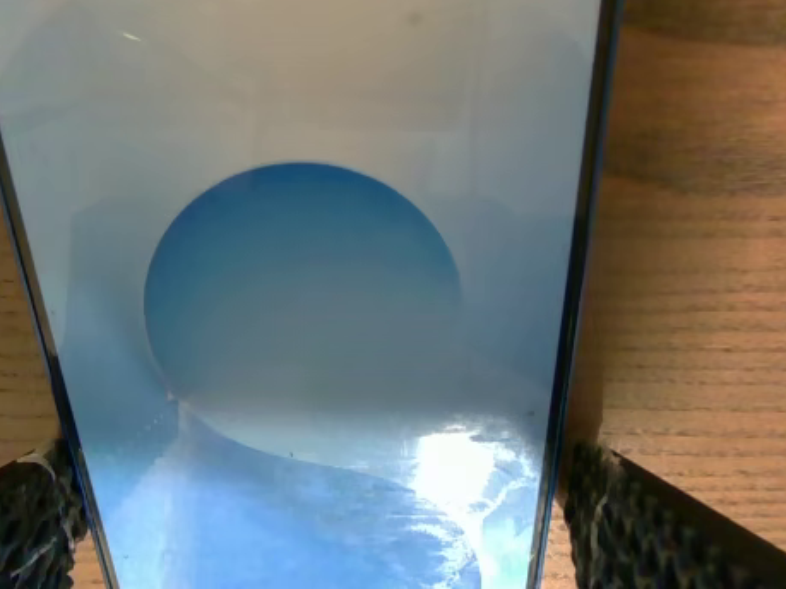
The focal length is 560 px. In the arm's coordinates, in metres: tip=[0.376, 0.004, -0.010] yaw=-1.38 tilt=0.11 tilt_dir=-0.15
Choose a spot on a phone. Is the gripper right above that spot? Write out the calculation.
Phone: pixel (291, 144)
Going straight down, the gripper lands at: (327, 478)
Offset right in the picture ≈ -0.005 m
Offset up in the picture ≈ 0.057 m
Picture right, in the arm's axes = (cos(yaw), sin(yaw)) = (cos(-1.38), sin(-1.38)) = (0.190, -0.982)
Picture up, in the arm's axes = (-sin(yaw), cos(yaw)) = (0.982, 0.190)
Move = offset right × picture right + offset up × picture up = -0.005 × (0.190, -0.982) + 0.057 × (0.982, 0.190) = (0.055, 0.016) m
Goal = tip + move = (0.376, 0.004) + (0.055, 0.016) = (0.431, 0.020) m
Distance to move = √(0.055² + 0.016²) = 0.057 m
Lined up (within 0.02 m)? 0.057 ≥ 0.02, so no
